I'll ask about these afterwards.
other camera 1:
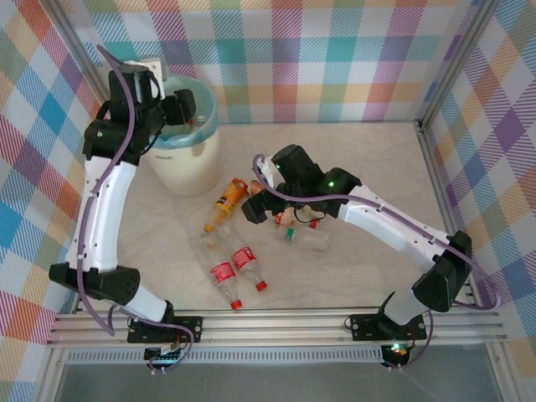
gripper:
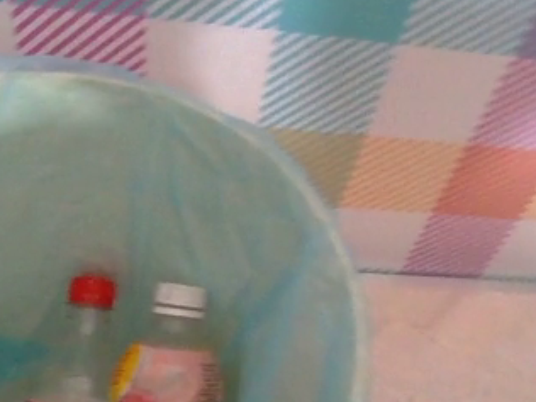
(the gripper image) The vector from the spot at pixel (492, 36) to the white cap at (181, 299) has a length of 285 millimeters.
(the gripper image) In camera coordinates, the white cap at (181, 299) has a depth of 395 millimeters.
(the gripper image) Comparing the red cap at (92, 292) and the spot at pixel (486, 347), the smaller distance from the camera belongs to the red cap at (92, 292).
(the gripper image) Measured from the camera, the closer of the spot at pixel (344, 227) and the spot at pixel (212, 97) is the spot at pixel (212, 97).
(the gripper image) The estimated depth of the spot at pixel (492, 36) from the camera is 477 millimeters.
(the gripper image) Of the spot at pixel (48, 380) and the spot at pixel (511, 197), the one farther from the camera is the spot at pixel (511, 197).
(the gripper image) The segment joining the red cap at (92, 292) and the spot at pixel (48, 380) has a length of 62 millimeters.
